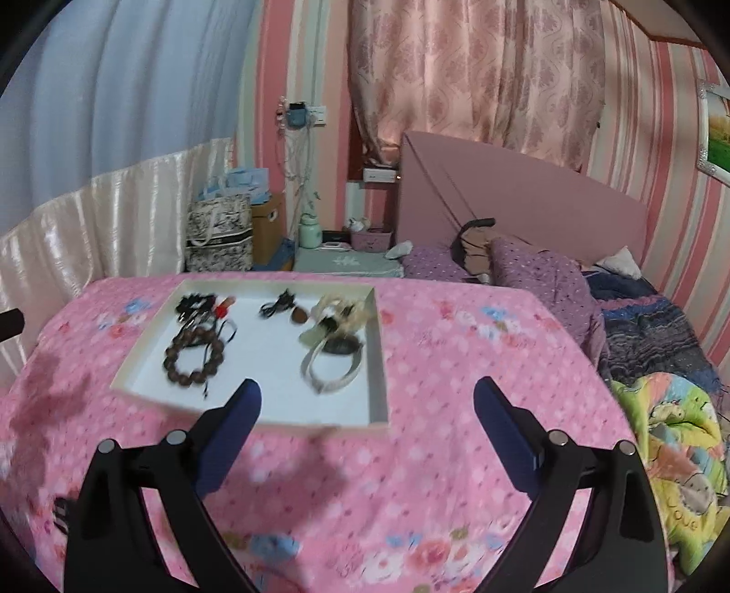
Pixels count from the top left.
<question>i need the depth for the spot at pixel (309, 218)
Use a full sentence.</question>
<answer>The picture puts the spot at pixel (309, 218) at a depth of 1240 millimeters.</answer>
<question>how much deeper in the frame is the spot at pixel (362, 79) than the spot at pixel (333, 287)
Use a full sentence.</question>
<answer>The spot at pixel (362, 79) is farther from the camera than the spot at pixel (333, 287) by 465 millimeters.</answer>
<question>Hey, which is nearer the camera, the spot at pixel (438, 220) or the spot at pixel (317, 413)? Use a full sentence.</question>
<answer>In the comparison between the spot at pixel (438, 220) and the spot at pixel (317, 413), the closer to the camera is the spot at pixel (317, 413).</answer>
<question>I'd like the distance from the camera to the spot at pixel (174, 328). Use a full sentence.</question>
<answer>The estimated depth of the spot at pixel (174, 328) from the camera is 357 millimeters.</answer>
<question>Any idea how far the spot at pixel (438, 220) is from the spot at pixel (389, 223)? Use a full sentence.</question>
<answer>The distance of the spot at pixel (438, 220) from the spot at pixel (389, 223) is about 248 millimeters.</answer>
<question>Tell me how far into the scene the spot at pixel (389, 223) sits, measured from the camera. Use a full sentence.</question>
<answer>From the viewpoint of this photo, the spot at pixel (389, 223) is 1336 millimeters away.</answer>
